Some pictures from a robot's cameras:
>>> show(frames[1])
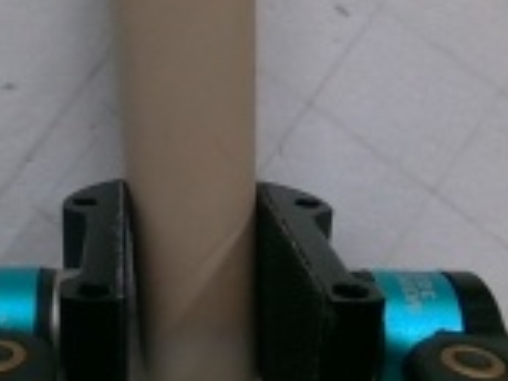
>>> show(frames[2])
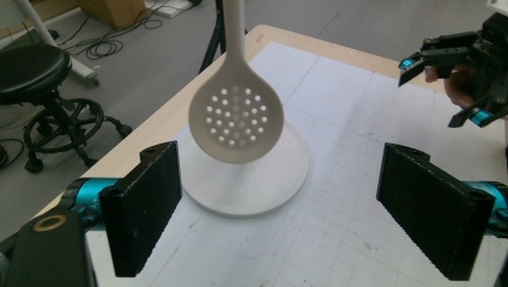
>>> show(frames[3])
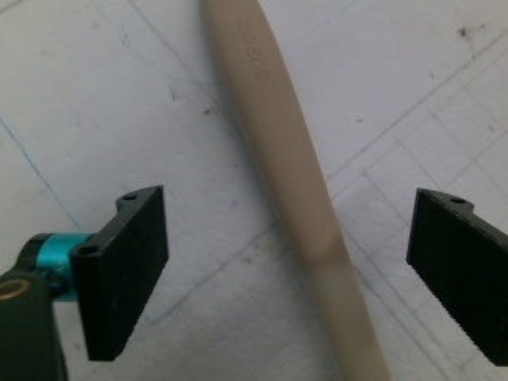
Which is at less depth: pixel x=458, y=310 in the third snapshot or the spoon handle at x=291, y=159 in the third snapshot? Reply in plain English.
Looking at pixel x=458, y=310 in the third snapshot and the spoon handle at x=291, y=159 in the third snapshot, the camera sits closer to pixel x=458, y=310 in the third snapshot.

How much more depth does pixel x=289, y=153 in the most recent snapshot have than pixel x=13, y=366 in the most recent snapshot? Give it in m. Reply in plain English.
The depth of pixel x=289, y=153 in the most recent snapshot exceeds that of pixel x=13, y=366 in the most recent snapshot by 0.059 m.

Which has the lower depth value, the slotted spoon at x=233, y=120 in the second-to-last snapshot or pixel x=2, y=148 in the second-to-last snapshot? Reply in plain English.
Out of the slotted spoon at x=233, y=120 in the second-to-last snapshot and pixel x=2, y=148 in the second-to-last snapshot, closest to the camera is the slotted spoon at x=233, y=120 in the second-to-last snapshot.

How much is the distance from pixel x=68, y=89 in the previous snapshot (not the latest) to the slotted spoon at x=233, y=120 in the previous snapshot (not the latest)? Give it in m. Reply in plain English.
The actual distance between pixel x=68, y=89 in the previous snapshot (not the latest) and the slotted spoon at x=233, y=120 in the previous snapshot (not the latest) is close to 1.616 m.

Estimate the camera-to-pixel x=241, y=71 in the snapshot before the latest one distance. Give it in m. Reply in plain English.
Pixel x=241, y=71 in the snapshot before the latest one is at a depth of 0.267 m.

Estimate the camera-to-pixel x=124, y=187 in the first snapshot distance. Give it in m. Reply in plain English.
Pixel x=124, y=187 in the first snapshot has a depth from the camera of 0.090 m.

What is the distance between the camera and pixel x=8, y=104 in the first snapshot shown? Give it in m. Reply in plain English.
The camera is separated from pixel x=8, y=104 in the first snapshot shown by 0.109 m.

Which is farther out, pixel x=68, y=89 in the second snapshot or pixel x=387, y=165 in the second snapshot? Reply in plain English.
Between pixel x=68, y=89 in the second snapshot and pixel x=387, y=165 in the second snapshot, the more distant from the lens is pixel x=68, y=89 in the second snapshot.

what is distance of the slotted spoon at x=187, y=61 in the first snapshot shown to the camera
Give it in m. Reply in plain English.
The distance between the lens and the slotted spoon at x=187, y=61 in the first snapshot shown is 0.084 m.

